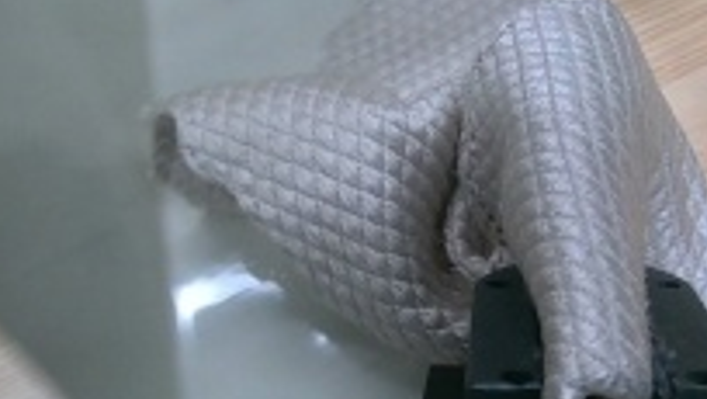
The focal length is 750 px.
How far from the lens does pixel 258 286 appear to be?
0.380ft

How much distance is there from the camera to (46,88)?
0.455ft

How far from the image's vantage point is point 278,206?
0.10 m

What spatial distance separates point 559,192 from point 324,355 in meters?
0.04

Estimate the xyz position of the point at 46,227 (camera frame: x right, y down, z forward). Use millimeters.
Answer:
(-44, 5, 121)

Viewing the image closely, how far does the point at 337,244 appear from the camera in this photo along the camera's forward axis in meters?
0.10

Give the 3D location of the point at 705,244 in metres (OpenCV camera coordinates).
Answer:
(0.051, 0.006, 0.103)

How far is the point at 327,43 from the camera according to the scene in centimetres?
14.3

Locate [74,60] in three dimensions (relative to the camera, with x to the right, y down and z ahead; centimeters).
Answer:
(-4.6, -2.3, 14.3)

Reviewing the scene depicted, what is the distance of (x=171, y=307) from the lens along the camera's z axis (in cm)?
11.5

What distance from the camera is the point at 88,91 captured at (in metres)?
0.14

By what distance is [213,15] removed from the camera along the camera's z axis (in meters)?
0.16

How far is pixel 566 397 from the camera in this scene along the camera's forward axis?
2.82 inches

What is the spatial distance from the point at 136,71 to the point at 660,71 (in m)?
0.10
